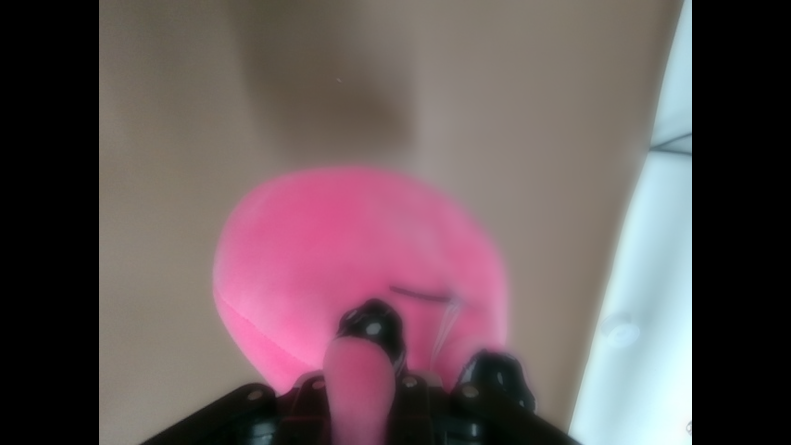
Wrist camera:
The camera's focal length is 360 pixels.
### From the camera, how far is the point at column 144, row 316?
about 56.8 centimetres

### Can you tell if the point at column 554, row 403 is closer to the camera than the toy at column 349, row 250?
no

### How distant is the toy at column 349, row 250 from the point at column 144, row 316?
about 50.4 centimetres

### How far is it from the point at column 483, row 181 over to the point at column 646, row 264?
about 33.2 centimetres

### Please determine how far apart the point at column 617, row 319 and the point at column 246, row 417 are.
about 70.7 centimetres

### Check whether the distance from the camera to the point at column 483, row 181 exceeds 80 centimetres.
no

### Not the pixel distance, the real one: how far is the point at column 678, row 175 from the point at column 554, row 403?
about 49.5 centimetres

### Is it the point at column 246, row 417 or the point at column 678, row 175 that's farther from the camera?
the point at column 678, row 175

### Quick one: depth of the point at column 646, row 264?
about 59.6 centimetres

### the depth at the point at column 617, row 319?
about 64.2 centimetres

